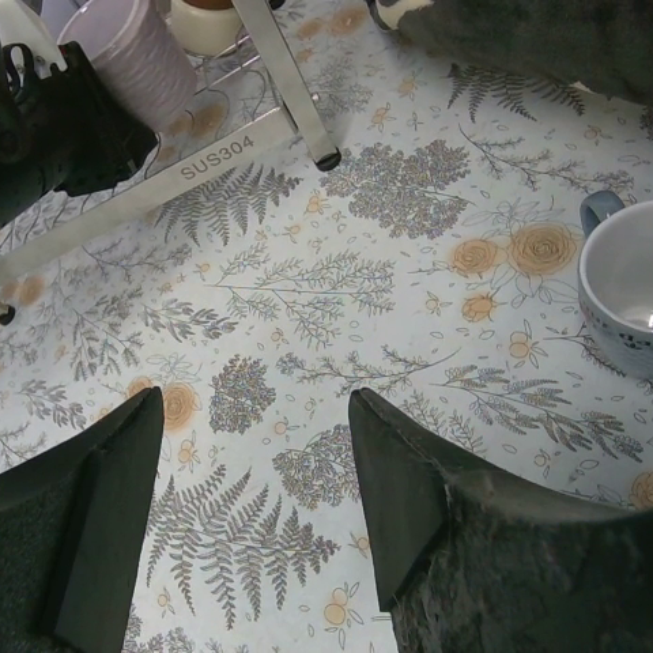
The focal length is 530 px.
After rotating the image 360 degrees, is the light blue mug at (633, 268) on the right or left of the rack leg at (259, 21)?
right
If the rack leg at (259, 21) and the light blue mug at (633, 268) swapped places, which way would the light blue mug at (633, 268) have to move across the image, right or left?
left
